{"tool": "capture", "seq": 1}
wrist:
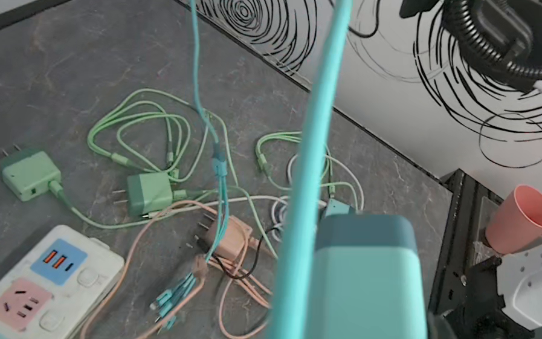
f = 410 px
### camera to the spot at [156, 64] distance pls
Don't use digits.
Sixty-nine centimetres

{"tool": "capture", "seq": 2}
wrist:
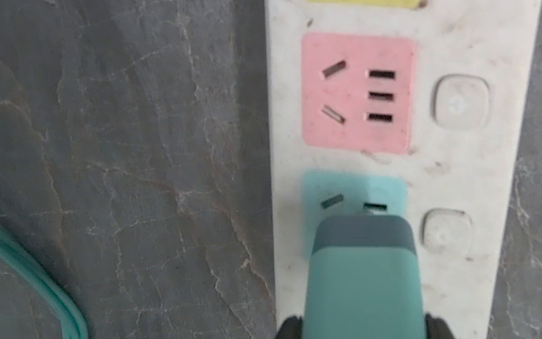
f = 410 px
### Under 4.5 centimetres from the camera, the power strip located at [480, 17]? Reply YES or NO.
NO

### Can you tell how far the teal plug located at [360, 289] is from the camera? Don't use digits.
Nine centimetres

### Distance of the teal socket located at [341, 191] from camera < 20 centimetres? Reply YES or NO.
YES

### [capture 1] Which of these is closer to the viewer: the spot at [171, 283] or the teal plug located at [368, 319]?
The teal plug located at [368, 319]

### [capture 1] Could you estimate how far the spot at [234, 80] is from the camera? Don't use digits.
Seventy-one centimetres

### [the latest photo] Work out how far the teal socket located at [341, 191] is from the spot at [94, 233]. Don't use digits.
Fourteen centimetres

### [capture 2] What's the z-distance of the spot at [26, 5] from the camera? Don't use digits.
Eighteen centimetres

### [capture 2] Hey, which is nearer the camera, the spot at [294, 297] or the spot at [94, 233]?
The spot at [294, 297]

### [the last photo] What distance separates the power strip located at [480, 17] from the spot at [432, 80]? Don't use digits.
Two centimetres

